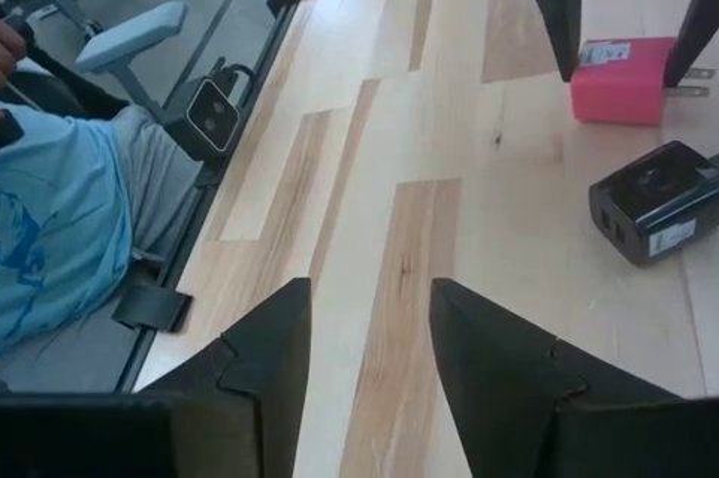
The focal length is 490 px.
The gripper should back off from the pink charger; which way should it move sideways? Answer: Left.
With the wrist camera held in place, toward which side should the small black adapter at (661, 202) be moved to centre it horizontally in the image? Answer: Left.
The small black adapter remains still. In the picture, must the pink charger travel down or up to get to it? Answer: Down.
